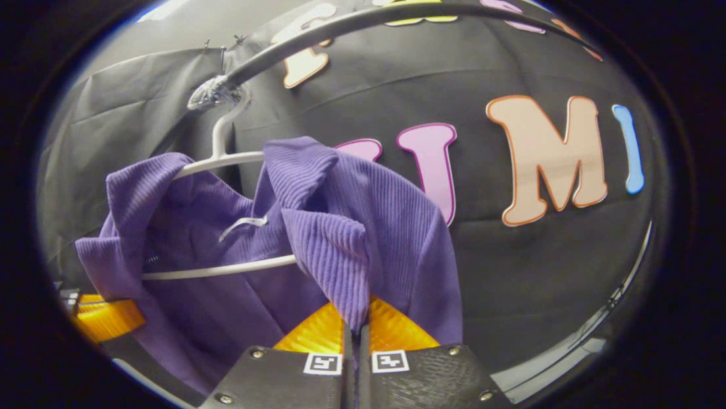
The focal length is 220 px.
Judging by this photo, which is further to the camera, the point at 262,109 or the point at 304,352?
the point at 262,109

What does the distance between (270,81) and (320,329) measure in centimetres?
71.0

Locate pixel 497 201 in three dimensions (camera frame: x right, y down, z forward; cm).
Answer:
(28.7, -0.8, 38.0)

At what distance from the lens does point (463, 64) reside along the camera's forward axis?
1.044 feet

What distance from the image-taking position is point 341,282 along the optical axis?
0.107 m

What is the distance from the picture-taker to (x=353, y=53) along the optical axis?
1.342 feet

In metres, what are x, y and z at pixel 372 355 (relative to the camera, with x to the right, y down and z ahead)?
(0.005, 0.069, 0.063)

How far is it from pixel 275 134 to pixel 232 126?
0.574 ft

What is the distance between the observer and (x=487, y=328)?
0.437 m

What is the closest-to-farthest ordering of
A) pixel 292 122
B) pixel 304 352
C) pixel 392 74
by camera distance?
pixel 304 352 < pixel 392 74 < pixel 292 122

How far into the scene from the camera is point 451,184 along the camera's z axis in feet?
1.366

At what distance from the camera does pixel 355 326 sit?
93 mm

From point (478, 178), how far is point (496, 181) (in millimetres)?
42

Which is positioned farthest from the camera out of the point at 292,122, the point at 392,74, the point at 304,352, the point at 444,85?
the point at 292,122

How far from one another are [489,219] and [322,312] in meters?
0.422

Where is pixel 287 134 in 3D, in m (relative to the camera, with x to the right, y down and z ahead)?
(-0.208, -0.223, 0.533)

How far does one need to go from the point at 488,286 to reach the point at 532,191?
0.282 m

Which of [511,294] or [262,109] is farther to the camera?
[262,109]

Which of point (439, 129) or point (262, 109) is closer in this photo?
point (439, 129)

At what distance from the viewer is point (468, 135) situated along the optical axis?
0.369 m

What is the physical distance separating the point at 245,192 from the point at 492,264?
0.706 metres

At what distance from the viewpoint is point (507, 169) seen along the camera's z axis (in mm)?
351

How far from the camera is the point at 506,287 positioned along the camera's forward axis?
40.6 cm
